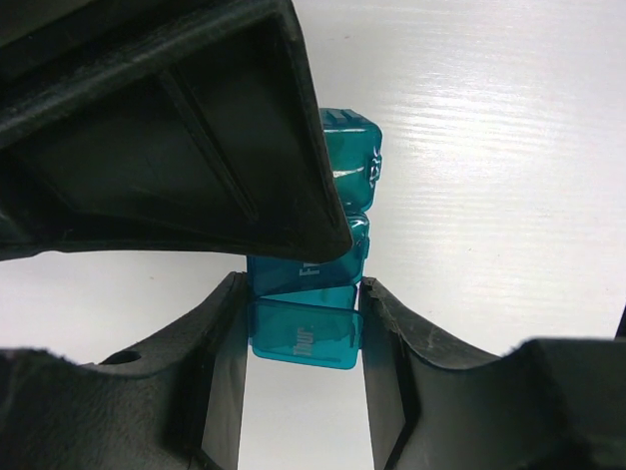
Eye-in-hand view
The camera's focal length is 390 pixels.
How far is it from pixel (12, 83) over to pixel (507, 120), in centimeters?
Close to 18.3 cm.
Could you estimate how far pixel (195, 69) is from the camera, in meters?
0.072 m.
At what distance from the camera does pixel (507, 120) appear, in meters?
Roughly 0.179 m from the viewpoint.
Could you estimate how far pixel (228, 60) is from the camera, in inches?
It's about 2.9 in away.
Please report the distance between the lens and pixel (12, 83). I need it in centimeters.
Somewhere near 6.2 cm.
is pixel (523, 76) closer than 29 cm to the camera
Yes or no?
Yes.
